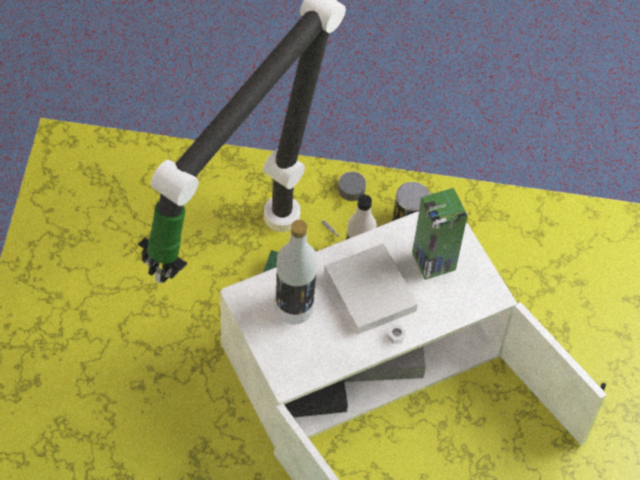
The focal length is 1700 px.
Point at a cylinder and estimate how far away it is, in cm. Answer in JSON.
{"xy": [351, 186], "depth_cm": 372.2}
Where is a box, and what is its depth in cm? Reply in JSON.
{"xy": [439, 233], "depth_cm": 324.0}
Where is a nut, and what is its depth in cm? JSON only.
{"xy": [393, 337], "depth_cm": 329.1}
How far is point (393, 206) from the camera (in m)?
3.733
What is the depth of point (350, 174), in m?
3.738
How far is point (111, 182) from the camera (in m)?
3.734
